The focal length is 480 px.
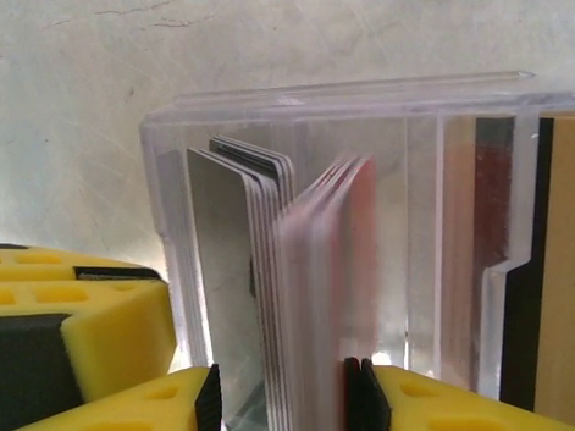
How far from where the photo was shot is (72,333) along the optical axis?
0.259 ft

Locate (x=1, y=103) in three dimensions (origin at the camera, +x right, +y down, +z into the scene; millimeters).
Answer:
(-93, -36, 153)

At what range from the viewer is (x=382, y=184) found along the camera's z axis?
0.400 feet

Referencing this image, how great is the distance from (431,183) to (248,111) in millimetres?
51

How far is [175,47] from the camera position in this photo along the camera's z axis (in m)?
0.13

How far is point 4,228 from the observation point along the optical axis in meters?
0.17

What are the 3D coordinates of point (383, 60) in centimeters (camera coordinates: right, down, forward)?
(2.4, -3.9, 12.0)

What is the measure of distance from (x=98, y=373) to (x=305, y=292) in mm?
39

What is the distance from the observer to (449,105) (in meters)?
0.11

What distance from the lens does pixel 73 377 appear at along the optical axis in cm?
8.1

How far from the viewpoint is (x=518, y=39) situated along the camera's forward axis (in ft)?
0.37

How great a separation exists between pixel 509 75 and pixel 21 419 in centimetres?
12.3

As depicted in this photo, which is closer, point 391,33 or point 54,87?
point 391,33

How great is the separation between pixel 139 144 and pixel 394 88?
0.250ft

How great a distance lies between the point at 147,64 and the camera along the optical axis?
136 millimetres

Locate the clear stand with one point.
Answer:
(383, 117)

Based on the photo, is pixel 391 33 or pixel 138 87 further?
pixel 138 87

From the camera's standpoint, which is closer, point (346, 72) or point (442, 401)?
point (442, 401)
